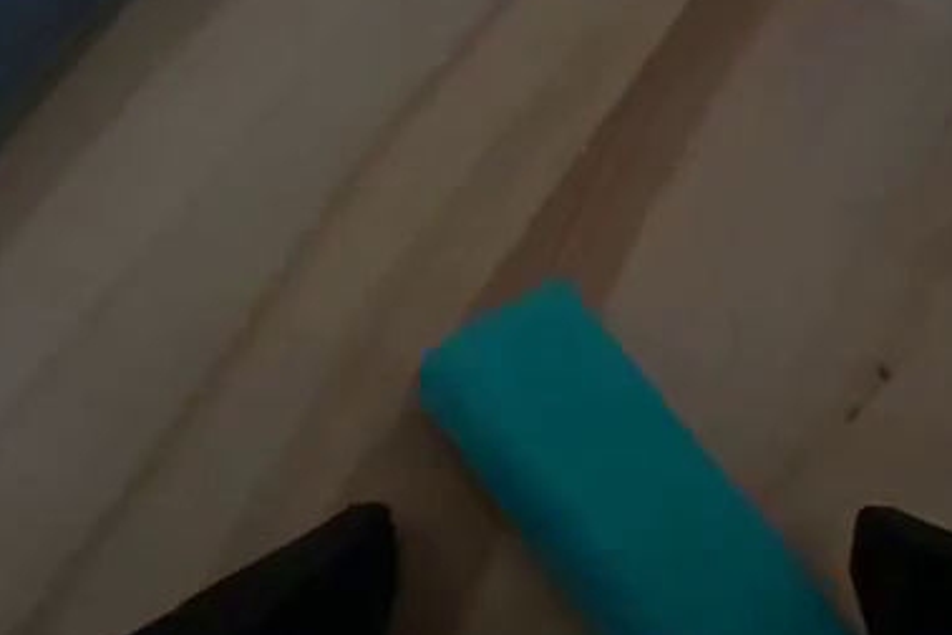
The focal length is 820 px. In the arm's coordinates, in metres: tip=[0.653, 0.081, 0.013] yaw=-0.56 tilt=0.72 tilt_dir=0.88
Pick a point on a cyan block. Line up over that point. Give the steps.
Cyan block: pixel (668, 585)
Spot straight below the gripper: (622, 547)
Error right in the image ≈ 0.001 m
Error up in the image ≈ -0.009 m
Image right, in the arm's axes = (cos(yaw), sin(yaw)) = (cos(-0.56), sin(-0.56)) = (0.847, -0.531)
Image up, in the arm's axes = (-sin(yaw), cos(yaw)) = (0.531, 0.847)
Move = error right × image right + error up × image up = 0.001 × (0.847, -0.531) + (-0.009) × (0.531, 0.847) = (-0.004, -0.008) m
Target = tip + move = (0.653, 0.081) + (-0.004, -0.008) = (0.649, 0.073) m
Distance to move = √((-0.004)² + (-0.008)²) = 0.009 m
Lined up already (within 0.02 m)? 0.009 < 0.02, so yes
